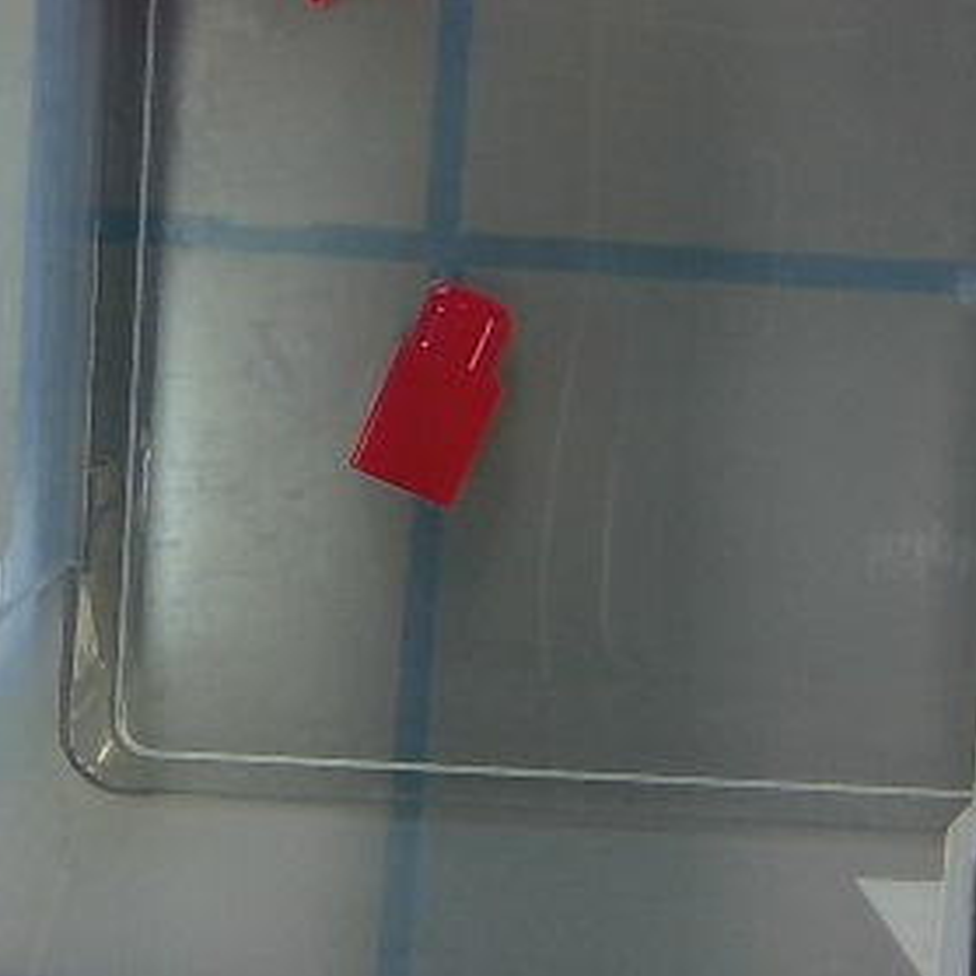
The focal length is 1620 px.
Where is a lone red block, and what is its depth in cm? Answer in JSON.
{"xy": [439, 397], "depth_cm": 44.7}
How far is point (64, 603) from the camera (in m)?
0.482
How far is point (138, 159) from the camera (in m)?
0.471
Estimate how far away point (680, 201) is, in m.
0.474
